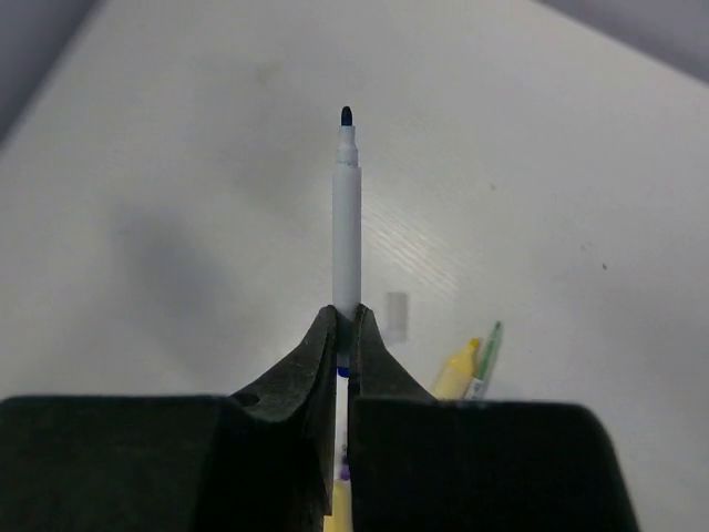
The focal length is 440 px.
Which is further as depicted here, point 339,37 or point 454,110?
point 339,37

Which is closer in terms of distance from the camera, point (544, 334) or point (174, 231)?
point (544, 334)

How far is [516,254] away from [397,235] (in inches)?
3.78

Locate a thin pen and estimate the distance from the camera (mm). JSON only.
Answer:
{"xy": [347, 222], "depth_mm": 141}

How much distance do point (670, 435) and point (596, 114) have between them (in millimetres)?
236

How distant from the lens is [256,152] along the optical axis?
413mm

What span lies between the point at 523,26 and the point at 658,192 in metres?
0.172

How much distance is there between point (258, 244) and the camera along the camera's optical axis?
400 mm

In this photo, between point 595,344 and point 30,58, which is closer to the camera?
point 595,344

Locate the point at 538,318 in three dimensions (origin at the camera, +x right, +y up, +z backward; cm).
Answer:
(13.2, -4.1, -32.5)

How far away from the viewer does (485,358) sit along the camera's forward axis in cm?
33.2

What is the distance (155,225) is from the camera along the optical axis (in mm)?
435

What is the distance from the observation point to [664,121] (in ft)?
1.044

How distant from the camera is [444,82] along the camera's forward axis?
1.213 ft

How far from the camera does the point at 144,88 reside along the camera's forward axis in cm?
46.4

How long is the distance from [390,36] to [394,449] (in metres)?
0.420

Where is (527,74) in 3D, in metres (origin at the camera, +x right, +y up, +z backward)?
(0.134, 0.153, -0.351)

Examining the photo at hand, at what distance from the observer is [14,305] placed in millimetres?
477
